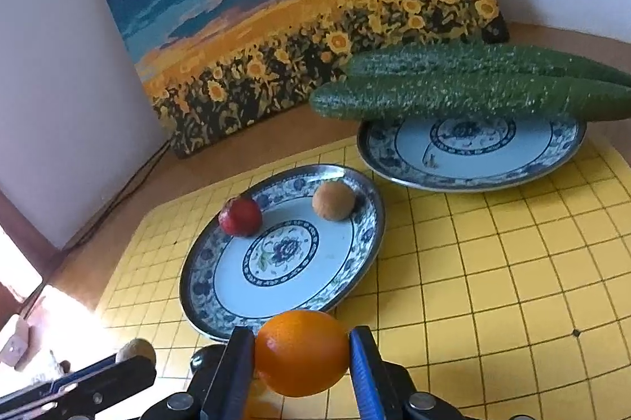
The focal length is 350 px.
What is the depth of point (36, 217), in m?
0.473
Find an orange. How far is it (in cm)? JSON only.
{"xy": [301, 360], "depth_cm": 10.6}
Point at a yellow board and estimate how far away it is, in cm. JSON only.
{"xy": [528, 297], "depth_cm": 13.7}
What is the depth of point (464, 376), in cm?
13.0
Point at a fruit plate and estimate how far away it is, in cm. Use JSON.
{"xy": [212, 297], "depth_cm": 22.7}
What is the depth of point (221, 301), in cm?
22.1
